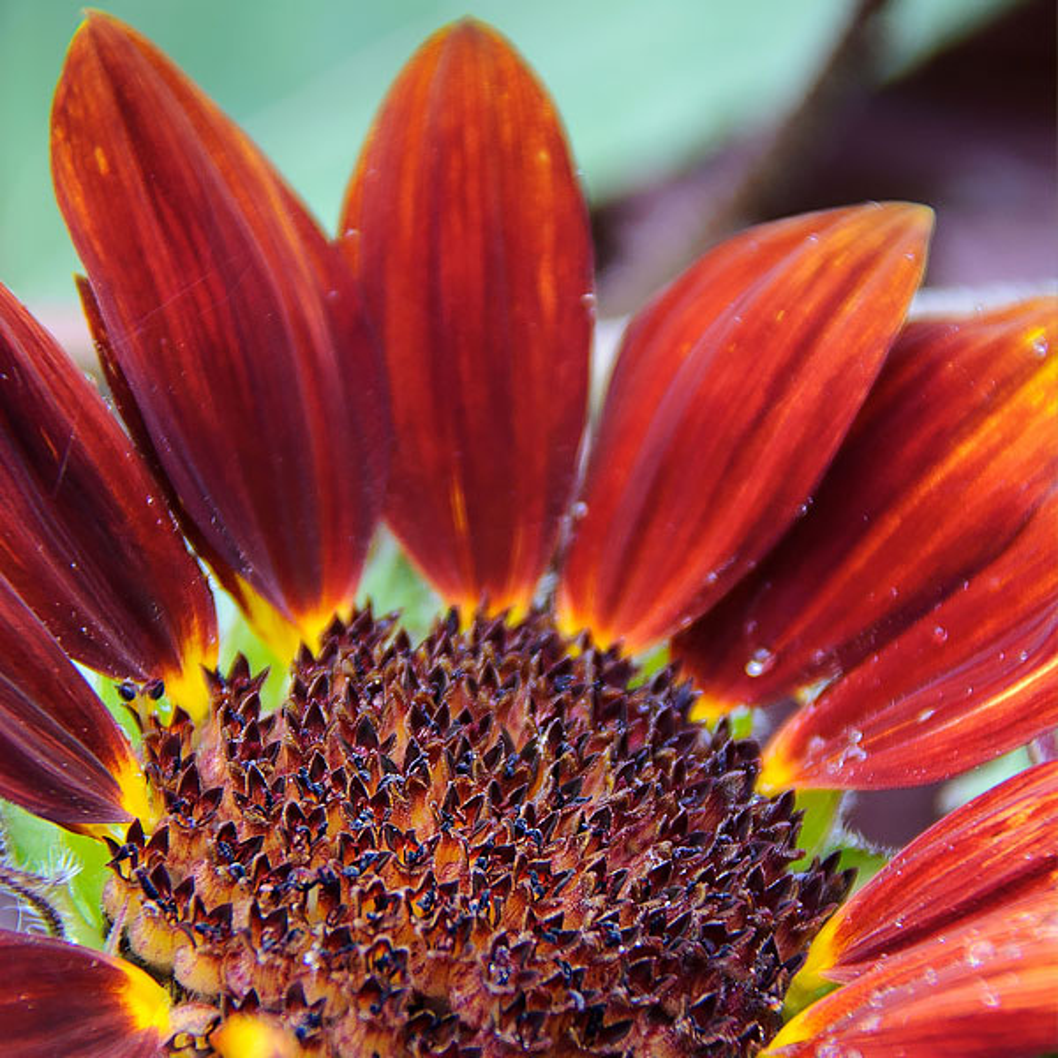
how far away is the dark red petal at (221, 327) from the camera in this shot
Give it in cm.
15.2
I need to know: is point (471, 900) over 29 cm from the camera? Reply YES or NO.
NO
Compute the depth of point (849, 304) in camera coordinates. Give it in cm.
15.7
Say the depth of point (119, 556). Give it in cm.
14.9
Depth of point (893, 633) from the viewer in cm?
15.9
